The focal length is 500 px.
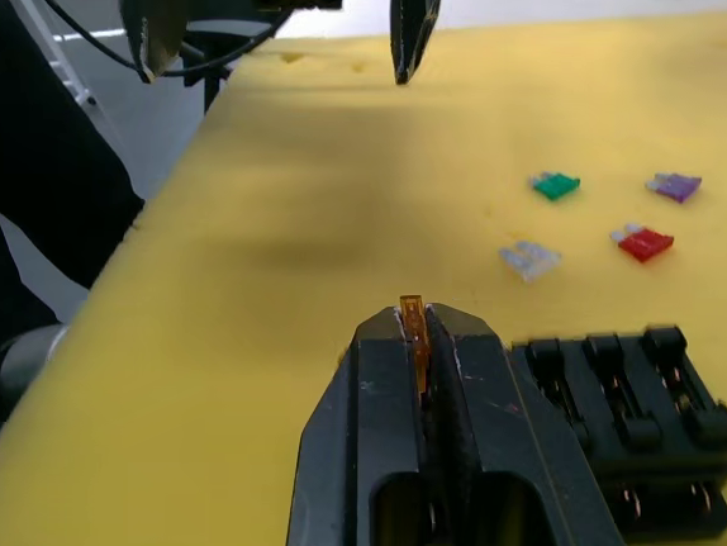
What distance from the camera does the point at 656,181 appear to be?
231 mm

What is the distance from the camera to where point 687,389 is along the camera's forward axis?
0.387 feet

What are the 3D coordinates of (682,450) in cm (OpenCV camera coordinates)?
(7.1, 4.0, 10.8)

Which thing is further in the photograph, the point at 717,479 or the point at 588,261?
the point at 588,261

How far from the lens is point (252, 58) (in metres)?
0.386

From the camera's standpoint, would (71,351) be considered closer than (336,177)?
Yes

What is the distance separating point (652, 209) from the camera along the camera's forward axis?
0.222 m

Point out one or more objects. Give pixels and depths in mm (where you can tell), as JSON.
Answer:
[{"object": "purple-grey fuse", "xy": [674, 186], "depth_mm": 223}, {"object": "green fuse", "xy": [555, 186], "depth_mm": 228}, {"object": "thin amber blade fuse", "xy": [416, 342]}, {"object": "red fuse", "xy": [642, 243], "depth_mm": 195}, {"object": "pale translucent fuse", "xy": [528, 259], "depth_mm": 200}]

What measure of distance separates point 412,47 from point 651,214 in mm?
143

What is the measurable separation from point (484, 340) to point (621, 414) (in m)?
0.059

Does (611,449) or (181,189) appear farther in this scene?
(181,189)

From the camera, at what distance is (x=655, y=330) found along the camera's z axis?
0.123m

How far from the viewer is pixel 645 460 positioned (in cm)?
10.7

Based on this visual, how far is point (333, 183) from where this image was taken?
250 millimetres

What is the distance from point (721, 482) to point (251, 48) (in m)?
0.410

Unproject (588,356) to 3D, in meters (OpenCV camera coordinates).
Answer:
(0.057, 0.021, 0.125)

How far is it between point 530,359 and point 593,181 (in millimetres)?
149

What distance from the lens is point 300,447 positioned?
64mm
